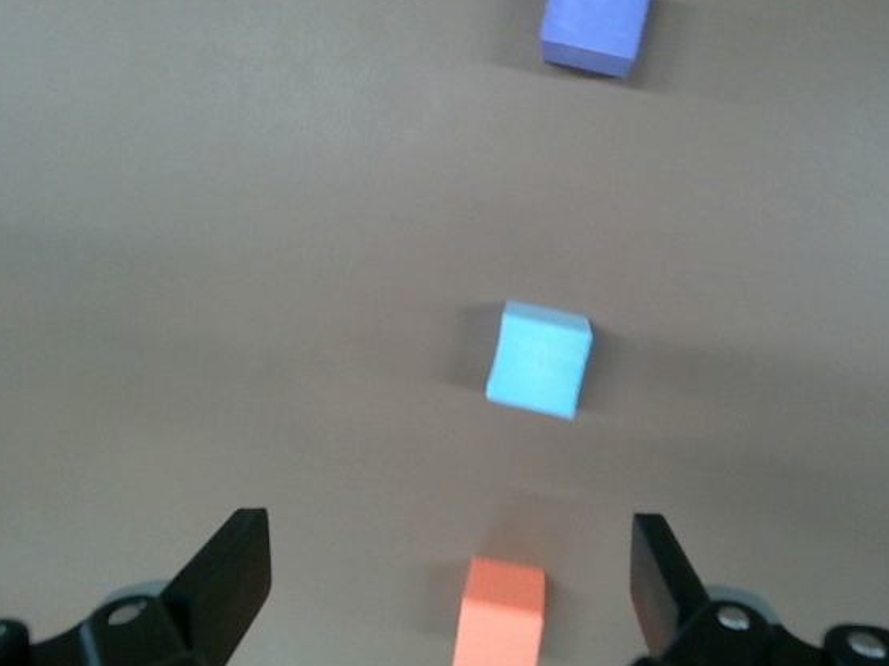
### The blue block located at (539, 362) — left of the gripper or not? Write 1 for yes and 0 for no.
0

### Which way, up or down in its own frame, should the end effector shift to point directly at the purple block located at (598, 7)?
Up

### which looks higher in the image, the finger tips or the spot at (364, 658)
The finger tips

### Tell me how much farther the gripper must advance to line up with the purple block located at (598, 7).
23.9 centimeters

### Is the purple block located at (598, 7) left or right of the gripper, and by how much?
7.5 centimeters to the right

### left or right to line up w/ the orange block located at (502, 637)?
Right

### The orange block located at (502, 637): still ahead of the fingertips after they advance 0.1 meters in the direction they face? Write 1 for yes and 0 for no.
1

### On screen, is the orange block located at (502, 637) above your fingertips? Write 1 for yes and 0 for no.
0

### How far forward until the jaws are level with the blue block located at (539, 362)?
25.8 centimeters

